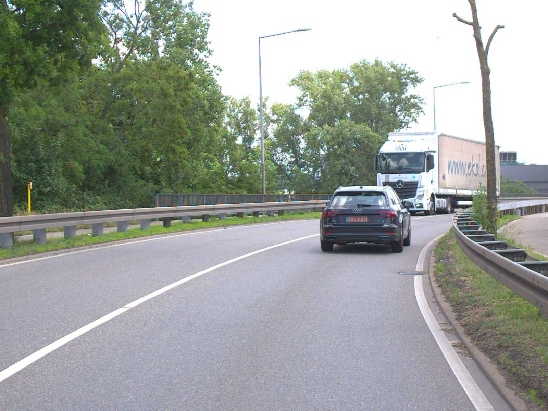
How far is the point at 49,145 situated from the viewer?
119ft

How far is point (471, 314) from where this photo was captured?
1303 cm

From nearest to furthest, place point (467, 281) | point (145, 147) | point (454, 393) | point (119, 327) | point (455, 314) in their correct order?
1. point (454, 393)
2. point (119, 327)
3. point (455, 314)
4. point (467, 281)
5. point (145, 147)

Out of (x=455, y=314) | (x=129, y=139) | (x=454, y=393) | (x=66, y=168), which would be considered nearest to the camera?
(x=454, y=393)

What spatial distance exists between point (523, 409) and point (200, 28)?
136ft

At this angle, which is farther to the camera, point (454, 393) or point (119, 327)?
point (119, 327)

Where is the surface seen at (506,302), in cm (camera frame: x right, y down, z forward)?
(260, 108, 1313)

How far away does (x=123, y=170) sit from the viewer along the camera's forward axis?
42631mm

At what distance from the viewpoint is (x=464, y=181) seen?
199 feet

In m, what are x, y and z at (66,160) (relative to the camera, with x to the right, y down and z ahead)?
(-6.56, -1.40, 37.05)

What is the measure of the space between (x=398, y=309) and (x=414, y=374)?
487cm

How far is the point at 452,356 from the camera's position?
1065 cm

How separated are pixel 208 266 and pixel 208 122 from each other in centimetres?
2585

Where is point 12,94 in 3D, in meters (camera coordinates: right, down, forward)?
(-5.57, -2.35, 25.02)

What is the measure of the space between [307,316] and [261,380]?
15.1 feet

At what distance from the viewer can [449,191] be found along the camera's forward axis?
58448mm

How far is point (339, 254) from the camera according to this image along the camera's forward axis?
2478cm

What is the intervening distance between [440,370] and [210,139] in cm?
3718

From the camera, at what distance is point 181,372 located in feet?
31.9

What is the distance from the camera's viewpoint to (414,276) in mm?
19314

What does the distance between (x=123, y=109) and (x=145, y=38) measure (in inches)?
109

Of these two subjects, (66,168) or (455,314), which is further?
(66,168)

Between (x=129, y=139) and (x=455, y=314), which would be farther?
(x=129, y=139)
